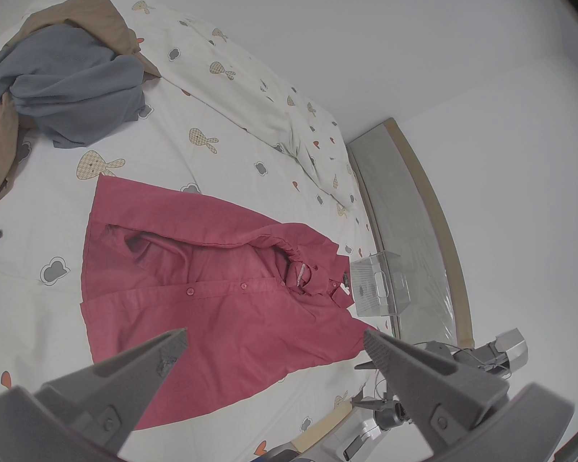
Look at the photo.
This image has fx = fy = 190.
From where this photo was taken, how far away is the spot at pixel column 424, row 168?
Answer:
41.2 in.
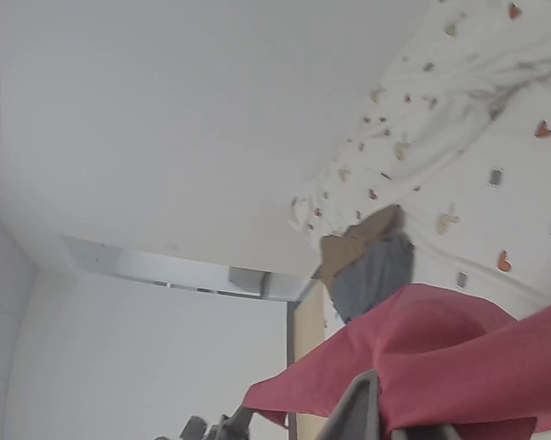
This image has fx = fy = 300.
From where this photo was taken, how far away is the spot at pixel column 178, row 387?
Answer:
117.1 in.
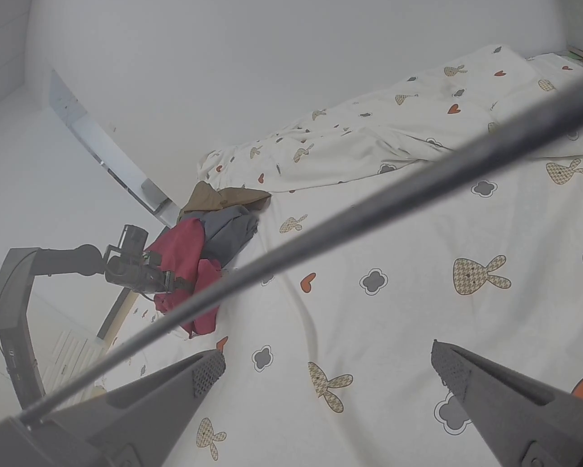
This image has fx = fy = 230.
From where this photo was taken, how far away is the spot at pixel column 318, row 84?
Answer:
38.0 in.
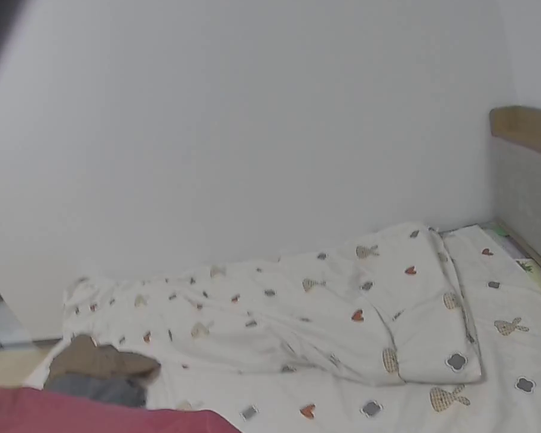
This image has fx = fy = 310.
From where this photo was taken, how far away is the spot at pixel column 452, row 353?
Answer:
22.5 in.
